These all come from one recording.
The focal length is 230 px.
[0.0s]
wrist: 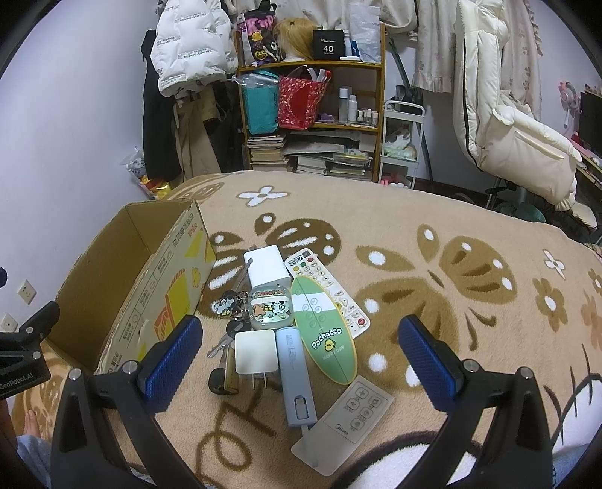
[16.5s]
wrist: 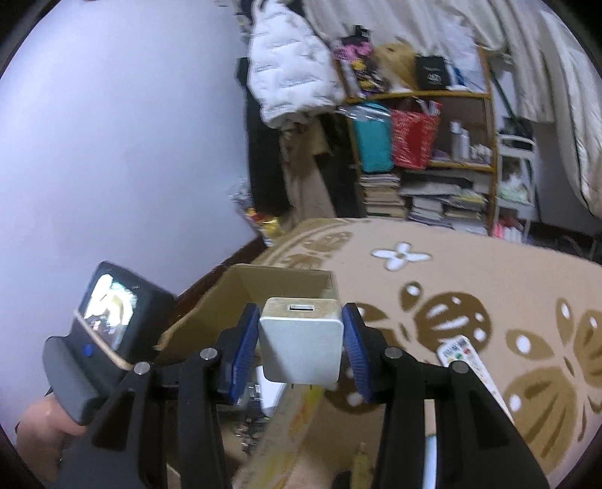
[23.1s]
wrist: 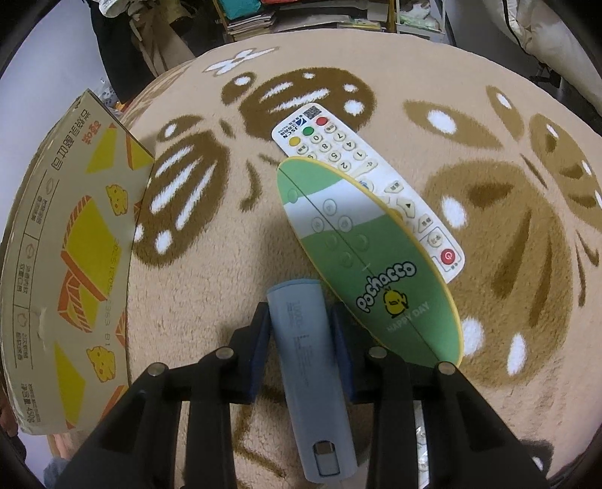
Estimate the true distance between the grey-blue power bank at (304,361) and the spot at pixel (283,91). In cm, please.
21.4
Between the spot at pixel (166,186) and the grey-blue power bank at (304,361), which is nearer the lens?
grey-blue power bank at (304,361)
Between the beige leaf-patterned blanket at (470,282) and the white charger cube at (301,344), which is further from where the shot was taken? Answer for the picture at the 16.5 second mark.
beige leaf-patterned blanket
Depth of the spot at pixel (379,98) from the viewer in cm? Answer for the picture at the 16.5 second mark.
83.3
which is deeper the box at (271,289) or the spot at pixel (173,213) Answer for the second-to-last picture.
spot at pixel (173,213)
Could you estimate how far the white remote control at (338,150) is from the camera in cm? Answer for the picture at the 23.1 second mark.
12.8
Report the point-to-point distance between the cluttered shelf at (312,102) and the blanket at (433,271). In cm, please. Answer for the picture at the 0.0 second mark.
89.9
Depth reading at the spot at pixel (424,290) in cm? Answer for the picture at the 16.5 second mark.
31.7
